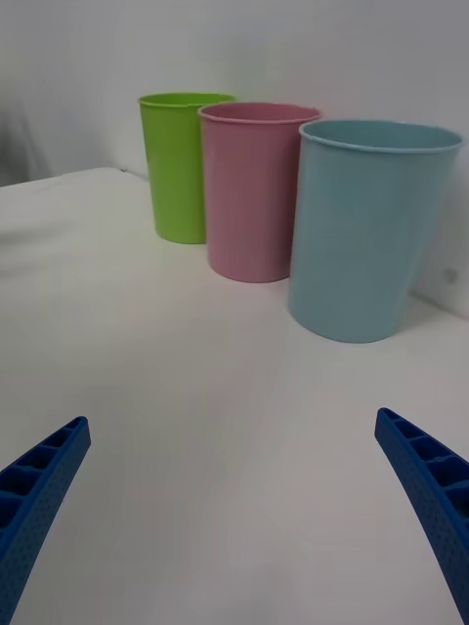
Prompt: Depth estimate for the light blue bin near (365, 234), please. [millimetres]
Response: 380

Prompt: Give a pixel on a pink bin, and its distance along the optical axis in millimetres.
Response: (254, 195), 492 millimeters

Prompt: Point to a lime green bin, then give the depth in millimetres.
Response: (182, 166), 589 millimeters

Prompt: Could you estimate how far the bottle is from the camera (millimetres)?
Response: not in this picture

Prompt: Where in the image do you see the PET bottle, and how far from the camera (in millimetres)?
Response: not in the image

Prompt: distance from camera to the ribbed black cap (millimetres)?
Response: no ribbed black cap in this image

